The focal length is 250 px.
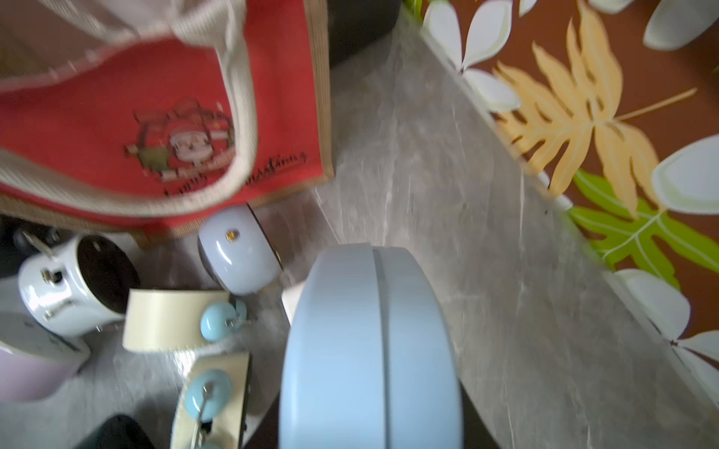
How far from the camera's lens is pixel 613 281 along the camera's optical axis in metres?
0.38

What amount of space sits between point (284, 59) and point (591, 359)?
1.598 feet

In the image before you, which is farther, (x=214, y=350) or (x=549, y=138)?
(x=549, y=138)

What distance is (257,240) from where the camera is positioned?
23.8cm

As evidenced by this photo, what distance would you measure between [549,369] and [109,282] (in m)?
0.52

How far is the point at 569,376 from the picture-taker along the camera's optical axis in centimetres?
32.9

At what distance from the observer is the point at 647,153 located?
0.29 metres

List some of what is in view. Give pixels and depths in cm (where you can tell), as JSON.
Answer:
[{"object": "pale blue round alarm clock", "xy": [370, 342]}, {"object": "bag", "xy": [97, 116], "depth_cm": 16.2}]

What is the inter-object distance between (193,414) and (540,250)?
1.437 feet

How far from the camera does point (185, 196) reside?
218 millimetres

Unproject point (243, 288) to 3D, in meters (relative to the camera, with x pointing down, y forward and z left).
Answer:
(0.060, 0.248, 0.112)

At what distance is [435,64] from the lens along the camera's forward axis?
1.402 ft

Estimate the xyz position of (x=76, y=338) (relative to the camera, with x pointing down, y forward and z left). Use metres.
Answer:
(0.114, 0.267, 0.299)

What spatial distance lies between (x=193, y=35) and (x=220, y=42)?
0.49 inches

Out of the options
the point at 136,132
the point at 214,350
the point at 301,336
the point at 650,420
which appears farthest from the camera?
the point at 650,420

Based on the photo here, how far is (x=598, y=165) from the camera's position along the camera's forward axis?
1.111 feet

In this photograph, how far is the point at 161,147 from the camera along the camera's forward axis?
0.21 meters

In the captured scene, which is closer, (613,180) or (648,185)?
(648,185)
